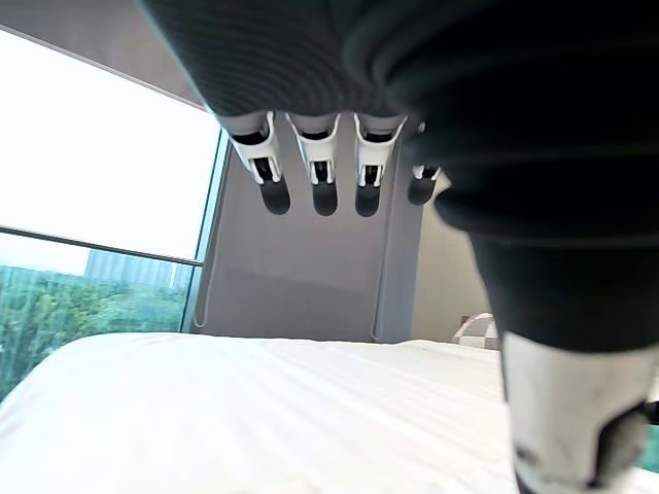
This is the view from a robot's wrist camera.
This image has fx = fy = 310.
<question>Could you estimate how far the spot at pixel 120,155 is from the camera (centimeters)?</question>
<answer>133 centimetres.</answer>
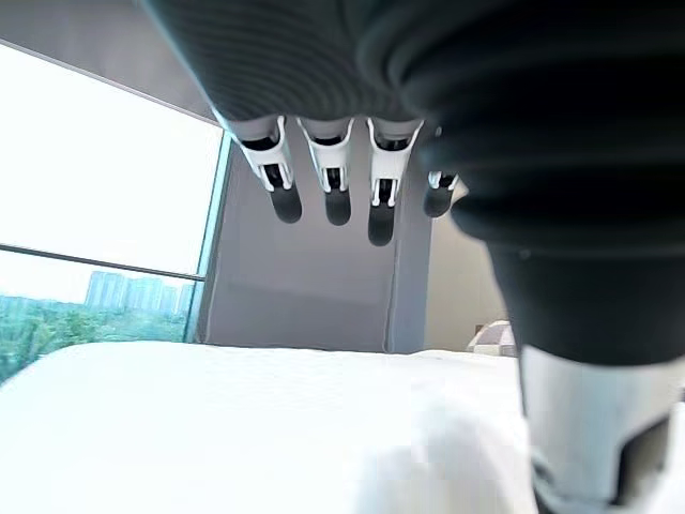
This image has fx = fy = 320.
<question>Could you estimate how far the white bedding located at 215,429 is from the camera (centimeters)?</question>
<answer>15 centimetres.</answer>
